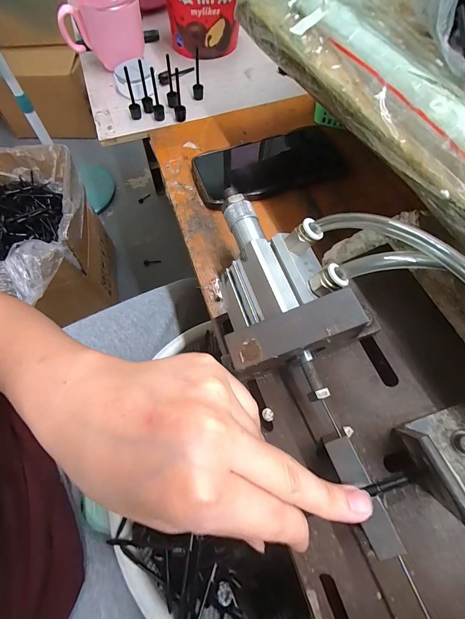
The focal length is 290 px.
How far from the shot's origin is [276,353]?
156 mm

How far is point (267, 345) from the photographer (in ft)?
0.52

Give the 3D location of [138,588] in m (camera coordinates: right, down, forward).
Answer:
(-0.104, 0.284, 0.349)

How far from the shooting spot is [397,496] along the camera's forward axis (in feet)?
0.63

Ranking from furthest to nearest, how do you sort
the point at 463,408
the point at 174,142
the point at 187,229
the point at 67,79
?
the point at 67,79
the point at 174,142
the point at 187,229
the point at 463,408

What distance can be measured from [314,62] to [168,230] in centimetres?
97.5

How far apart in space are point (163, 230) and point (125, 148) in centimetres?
51.0

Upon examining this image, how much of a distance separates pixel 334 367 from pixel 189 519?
0.13m

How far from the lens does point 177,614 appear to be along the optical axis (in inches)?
13.70

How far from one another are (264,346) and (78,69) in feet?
4.42

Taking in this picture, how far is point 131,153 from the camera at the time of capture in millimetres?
1243

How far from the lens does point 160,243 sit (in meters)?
1.09

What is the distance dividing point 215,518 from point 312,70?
263 mm

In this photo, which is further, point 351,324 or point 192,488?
point 351,324

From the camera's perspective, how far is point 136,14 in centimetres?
33.5

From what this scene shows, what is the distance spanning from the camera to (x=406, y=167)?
0.524 ft

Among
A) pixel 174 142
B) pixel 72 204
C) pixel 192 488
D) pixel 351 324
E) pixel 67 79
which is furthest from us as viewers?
pixel 67 79

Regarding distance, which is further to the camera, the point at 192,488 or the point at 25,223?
the point at 25,223

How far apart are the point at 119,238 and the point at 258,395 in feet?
3.55

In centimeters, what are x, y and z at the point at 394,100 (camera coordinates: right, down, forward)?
(9.2, -12.3, 16.2)

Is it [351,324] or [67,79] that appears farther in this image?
[67,79]

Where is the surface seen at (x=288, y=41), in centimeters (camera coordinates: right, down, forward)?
(4.2, -20.8, 20.1)

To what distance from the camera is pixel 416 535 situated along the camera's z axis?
0.19m
